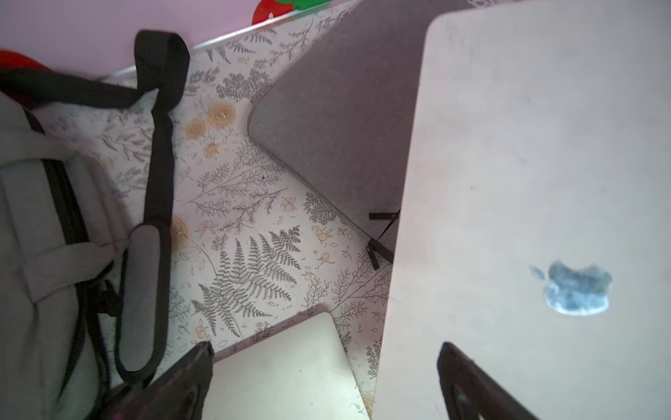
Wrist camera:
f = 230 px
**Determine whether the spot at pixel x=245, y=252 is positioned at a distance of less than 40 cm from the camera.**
yes

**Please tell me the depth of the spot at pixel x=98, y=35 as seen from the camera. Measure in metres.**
Close to 0.278 m.

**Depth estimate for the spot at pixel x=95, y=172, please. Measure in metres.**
The depth is 0.299 m.

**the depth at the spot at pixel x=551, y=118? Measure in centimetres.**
It's 11.3 cm away.

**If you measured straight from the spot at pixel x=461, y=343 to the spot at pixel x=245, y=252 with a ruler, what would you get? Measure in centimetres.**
approx 24.4 cm

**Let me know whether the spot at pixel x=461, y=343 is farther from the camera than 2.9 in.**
yes

